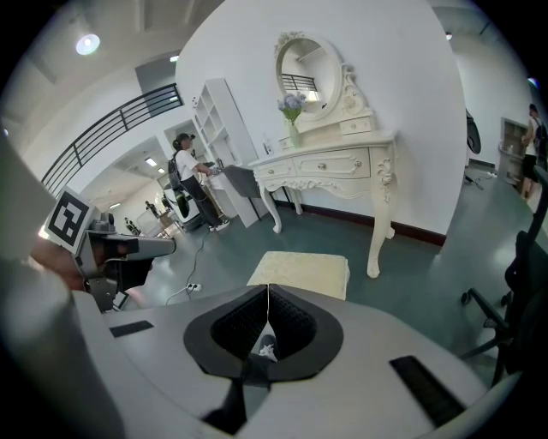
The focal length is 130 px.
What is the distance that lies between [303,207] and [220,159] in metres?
1.54

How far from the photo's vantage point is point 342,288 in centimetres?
34.5

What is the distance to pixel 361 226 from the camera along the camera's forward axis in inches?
39.73

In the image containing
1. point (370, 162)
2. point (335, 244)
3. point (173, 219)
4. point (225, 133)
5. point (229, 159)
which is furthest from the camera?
point (173, 219)

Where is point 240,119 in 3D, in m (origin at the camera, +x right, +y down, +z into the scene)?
(-0.387, -1.230, 1.316)

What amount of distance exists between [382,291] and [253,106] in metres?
1.86

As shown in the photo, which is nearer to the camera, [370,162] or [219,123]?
[370,162]

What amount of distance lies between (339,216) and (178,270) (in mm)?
2103

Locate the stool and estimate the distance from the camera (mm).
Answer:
(302, 273), 437 mm

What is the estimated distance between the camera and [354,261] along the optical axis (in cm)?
79.2

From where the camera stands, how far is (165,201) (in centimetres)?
239.6

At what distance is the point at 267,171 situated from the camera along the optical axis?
884 mm

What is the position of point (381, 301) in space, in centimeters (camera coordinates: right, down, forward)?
(60.5, 44.5, 52.1)

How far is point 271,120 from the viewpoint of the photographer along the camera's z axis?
1047mm

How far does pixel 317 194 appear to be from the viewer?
1.25 metres

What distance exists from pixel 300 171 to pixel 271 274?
0.56 metres

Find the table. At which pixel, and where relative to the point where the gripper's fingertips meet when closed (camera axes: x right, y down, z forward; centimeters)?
[330,159], offset (25.6, -31.5, 38.4)

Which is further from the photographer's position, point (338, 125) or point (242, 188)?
point (242, 188)

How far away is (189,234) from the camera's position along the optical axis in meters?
2.40
